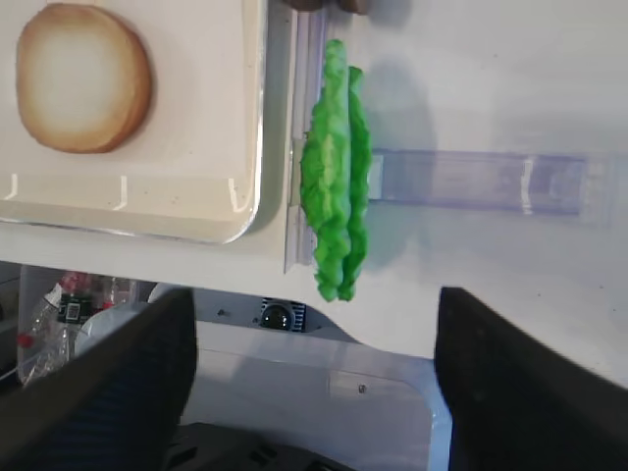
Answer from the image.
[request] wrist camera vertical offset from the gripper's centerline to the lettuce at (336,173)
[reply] Relative to where the jaws point in the wrist view, the lettuce at (336,173) is 2.0 cm up.
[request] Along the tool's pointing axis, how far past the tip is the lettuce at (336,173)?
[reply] The approach depth from the fingertips to the lettuce at (336,173) is about 6.5 cm.
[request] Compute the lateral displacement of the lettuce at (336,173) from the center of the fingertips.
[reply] The arm's lateral step to align the jaws with the lettuce at (336,173) is 0.8 cm to the right.
